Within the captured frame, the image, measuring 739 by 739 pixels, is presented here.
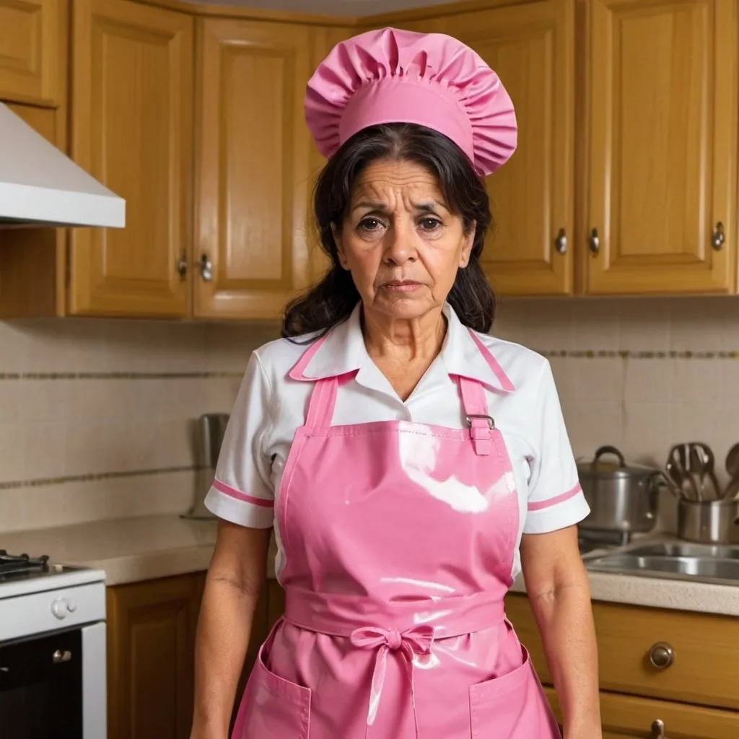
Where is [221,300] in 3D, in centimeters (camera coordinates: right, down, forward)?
(-38, -18, 307)

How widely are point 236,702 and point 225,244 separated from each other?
1.15 metres

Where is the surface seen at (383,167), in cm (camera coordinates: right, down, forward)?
(2, -26, 152)

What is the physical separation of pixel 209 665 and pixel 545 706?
45 centimetres

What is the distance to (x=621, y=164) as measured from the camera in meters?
2.74

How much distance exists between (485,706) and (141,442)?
6.70ft

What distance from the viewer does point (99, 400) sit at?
324 centimetres

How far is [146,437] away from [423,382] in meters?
1.94

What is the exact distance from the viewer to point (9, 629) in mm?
2346

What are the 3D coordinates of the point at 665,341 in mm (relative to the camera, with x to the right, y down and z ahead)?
(752, -71, 3018)

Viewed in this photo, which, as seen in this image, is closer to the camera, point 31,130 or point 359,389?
point 359,389

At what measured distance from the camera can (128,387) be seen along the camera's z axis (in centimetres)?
332

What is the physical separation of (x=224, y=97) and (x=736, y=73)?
1.26 meters

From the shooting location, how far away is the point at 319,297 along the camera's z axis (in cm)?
170

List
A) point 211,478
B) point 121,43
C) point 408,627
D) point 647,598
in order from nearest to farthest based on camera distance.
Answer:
point 408,627 → point 647,598 → point 121,43 → point 211,478

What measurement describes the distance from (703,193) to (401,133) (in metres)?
1.33

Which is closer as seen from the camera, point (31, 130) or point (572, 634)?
point (572, 634)

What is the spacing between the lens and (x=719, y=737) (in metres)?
2.27

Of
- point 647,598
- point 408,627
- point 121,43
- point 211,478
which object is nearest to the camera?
point 408,627

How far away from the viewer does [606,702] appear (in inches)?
94.2

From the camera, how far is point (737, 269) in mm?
2625

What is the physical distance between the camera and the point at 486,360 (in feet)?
5.28

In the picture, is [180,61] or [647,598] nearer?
[647,598]
